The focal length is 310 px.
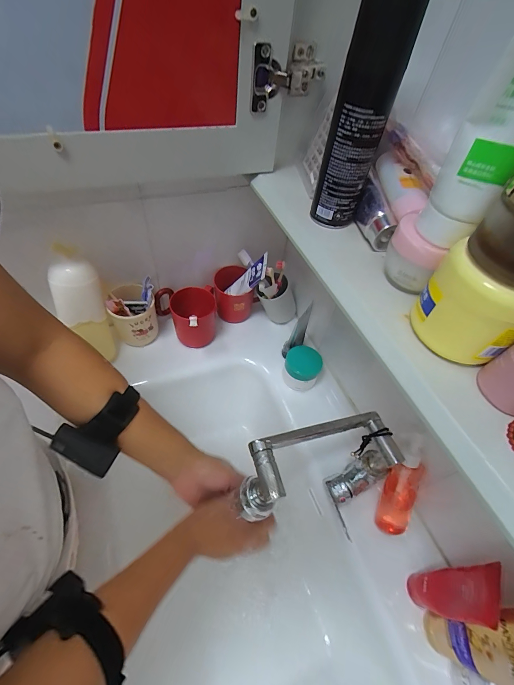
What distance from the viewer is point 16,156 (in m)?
0.351

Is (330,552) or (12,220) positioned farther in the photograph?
(330,552)

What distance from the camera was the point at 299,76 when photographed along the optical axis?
38.2 centimetres

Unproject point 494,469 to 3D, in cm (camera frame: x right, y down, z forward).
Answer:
(17.0, 9.1, 22.0)

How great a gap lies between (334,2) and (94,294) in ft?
1.607

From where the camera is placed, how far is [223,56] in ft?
1.569

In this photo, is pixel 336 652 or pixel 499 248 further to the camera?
pixel 336 652

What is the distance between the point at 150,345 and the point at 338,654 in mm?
589

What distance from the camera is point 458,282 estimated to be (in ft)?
0.759

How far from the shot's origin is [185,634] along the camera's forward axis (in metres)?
0.466

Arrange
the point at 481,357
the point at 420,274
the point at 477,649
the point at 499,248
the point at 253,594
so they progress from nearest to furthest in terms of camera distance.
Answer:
the point at 499,248 < the point at 481,357 < the point at 420,274 < the point at 477,649 < the point at 253,594

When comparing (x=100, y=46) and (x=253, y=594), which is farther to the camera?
(x=253, y=594)

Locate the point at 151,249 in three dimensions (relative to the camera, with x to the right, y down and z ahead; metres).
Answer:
(-0.192, -0.170, 0.567)

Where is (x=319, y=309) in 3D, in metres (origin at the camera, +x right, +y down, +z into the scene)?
(0.130, -0.067, 0.646)

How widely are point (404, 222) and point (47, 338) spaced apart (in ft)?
1.265

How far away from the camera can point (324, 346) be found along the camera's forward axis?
661 mm

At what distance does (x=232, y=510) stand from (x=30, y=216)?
1.660 ft

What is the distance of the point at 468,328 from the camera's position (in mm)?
235

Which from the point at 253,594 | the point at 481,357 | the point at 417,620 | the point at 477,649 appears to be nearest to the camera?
the point at 481,357

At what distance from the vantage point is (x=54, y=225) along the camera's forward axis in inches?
18.80

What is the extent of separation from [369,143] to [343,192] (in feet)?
0.163

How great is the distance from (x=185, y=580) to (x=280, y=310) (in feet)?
1.756

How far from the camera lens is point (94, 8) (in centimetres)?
29.2
